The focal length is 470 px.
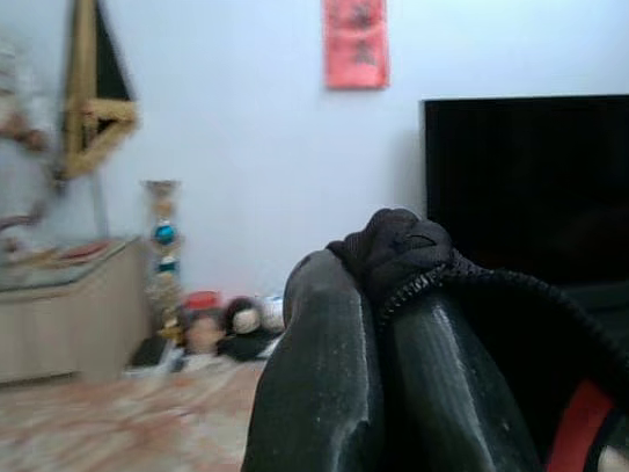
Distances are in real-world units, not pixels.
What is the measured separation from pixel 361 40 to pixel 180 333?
948 mm

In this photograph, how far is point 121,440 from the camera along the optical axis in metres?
0.59

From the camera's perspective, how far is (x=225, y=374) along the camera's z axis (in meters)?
0.77

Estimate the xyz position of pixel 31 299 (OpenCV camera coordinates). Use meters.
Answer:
(-0.483, 0.109, 0.810)

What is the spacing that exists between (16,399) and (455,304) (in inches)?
33.75

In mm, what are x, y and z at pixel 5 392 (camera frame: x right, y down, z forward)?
(-496, 251, 759)

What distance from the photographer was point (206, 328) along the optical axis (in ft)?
4.10

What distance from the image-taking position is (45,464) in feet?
1.81

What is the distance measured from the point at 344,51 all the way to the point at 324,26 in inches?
3.39

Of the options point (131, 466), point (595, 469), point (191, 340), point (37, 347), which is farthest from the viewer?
point (191, 340)

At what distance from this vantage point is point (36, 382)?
31.58 inches

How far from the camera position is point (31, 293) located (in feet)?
2.65

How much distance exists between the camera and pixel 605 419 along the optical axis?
0.10 meters

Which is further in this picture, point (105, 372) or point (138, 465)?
point (105, 372)

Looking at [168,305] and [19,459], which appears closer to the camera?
[19,459]

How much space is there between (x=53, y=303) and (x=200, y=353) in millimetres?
448

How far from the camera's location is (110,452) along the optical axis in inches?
22.36

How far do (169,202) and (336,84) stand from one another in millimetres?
573

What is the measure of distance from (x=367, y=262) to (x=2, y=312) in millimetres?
910

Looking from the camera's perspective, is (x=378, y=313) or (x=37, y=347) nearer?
(x=378, y=313)

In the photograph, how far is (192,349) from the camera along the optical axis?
1202 millimetres

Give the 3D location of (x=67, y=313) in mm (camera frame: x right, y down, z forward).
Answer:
(-428, 135, 821)

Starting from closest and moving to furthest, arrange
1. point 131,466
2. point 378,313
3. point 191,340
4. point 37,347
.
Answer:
point 378,313 → point 131,466 → point 37,347 → point 191,340
